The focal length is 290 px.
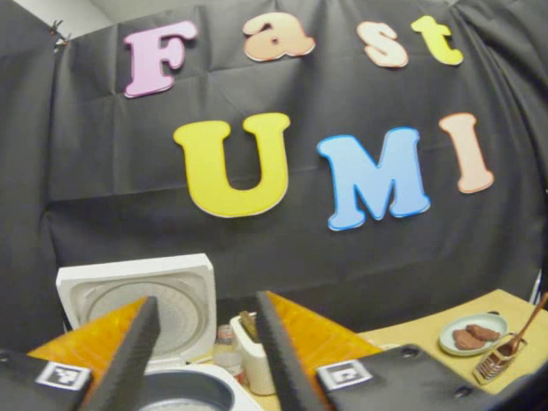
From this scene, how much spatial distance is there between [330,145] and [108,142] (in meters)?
0.753

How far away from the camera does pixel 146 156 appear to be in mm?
839

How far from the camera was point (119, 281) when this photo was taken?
38.0 cm

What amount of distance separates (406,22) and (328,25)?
1.341 ft

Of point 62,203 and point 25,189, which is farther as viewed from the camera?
point 62,203

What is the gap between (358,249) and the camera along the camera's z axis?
874 mm

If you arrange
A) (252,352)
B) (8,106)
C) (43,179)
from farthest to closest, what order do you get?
(43,179) > (8,106) > (252,352)

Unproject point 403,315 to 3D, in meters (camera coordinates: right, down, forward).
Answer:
(0.490, 0.455, 0.881)

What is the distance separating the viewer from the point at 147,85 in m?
0.857

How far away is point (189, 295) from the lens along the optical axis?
0.443 m

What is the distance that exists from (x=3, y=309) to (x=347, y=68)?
1468mm

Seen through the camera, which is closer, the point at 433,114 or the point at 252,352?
the point at 252,352

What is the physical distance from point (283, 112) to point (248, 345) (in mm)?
754

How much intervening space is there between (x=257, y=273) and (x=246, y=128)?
1.670 feet

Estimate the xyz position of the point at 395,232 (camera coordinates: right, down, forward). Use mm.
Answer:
(406, 109, 877)

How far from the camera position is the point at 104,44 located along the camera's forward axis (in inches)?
33.59

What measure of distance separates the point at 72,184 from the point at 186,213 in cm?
45.0

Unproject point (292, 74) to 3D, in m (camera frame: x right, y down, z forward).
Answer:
(0.084, -0.493, 0.865)

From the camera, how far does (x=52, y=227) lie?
79.7 centimetres

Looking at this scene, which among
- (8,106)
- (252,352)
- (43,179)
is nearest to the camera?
(252,352)

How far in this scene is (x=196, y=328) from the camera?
18.03 inches

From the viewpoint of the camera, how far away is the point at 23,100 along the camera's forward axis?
665 millimetres
